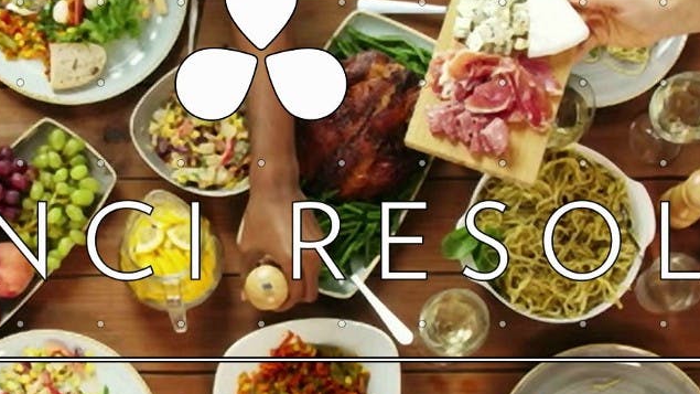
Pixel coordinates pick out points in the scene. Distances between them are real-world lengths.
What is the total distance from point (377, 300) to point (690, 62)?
53cm

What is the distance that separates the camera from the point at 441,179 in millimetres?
1348

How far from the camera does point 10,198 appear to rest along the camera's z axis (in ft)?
4.11

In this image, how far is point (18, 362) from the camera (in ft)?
4.13

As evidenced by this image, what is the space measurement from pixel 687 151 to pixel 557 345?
300 mm

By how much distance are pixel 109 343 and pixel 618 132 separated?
0.70 metres

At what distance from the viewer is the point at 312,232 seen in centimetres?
126

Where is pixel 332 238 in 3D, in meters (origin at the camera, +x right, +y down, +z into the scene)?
(-0.02, 0.05, 1.28)

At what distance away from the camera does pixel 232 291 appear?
1307 millimetres

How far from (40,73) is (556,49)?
0.64 meters

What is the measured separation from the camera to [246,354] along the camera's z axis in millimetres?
1270

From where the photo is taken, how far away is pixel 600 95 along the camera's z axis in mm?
1363

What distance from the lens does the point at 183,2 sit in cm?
134

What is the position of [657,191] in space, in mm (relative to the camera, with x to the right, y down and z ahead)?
(386, -6, 1364)

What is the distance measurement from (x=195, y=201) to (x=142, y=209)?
68 mm

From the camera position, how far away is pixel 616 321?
1.34 meters

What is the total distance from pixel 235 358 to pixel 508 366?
341 millimetres

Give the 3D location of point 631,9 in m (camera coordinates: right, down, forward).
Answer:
(0.33, -0.22, 1.28)
